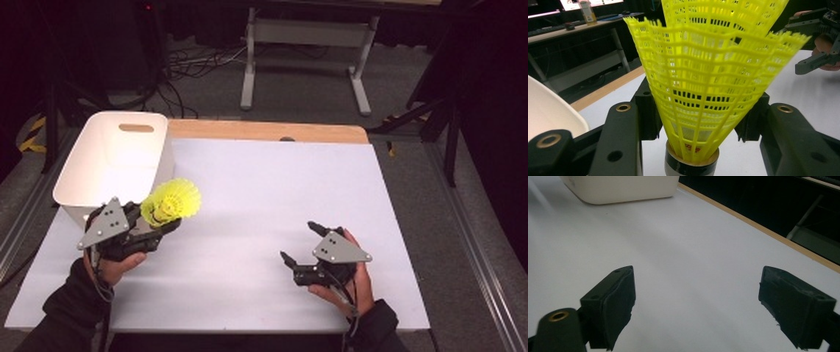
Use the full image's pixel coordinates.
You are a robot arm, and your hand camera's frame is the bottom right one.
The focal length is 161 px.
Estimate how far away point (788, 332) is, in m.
0.08
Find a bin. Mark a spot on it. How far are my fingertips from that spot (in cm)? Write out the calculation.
Where the fingertips would meet: pixel (696, 273), depth ≈ 11.2 cm
Bin: pixel (619, 187), depth ≈ 32.0 cm
Forward = object depth − fingertip depth = 32.0 − 11.2 = 20.8 cm
Right of the fingertips ≈ -13.8 cm
Down from the fingertips ≈ -16.1 cm
Total distance = √(forward² + right² + down²) = √(20.8² + (-13.8)² + (-16.1)²) = 29.7 cm
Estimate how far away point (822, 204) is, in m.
1.29
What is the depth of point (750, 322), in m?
0.19
